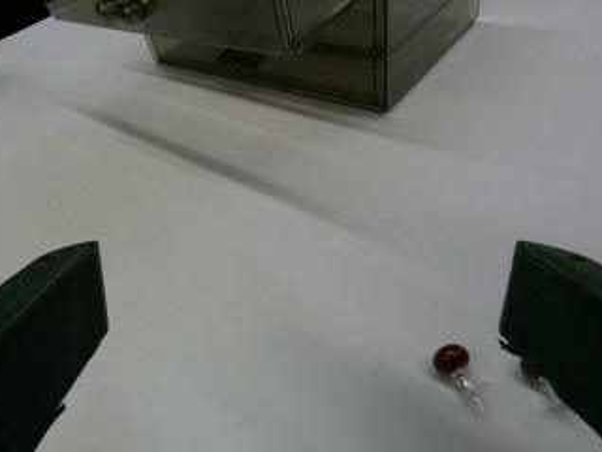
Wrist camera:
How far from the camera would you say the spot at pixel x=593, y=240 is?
16.7 centimetres

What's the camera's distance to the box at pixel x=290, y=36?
16.0 centimetres

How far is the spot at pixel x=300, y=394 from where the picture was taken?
14.0 centimetres

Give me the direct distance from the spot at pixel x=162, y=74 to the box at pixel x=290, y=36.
22.8 centimetres

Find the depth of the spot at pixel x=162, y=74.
34.7 centimetres

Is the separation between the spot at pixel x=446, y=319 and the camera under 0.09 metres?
no

